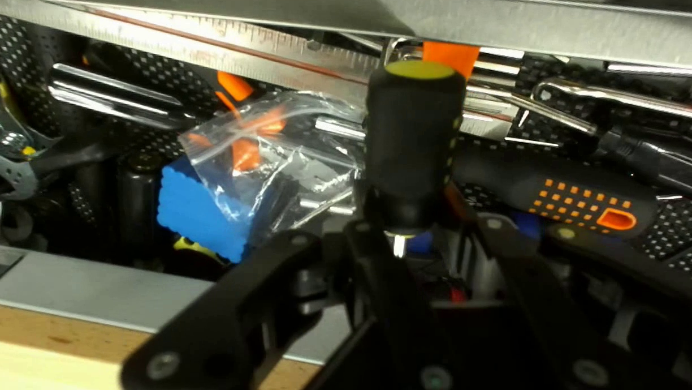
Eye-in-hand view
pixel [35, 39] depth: 28.3 cm
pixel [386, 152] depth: 13.8 cm
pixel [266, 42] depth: 25.4 cm
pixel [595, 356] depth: 7.3 cm
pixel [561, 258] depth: 11.5 cm
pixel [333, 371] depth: 7.6 cm
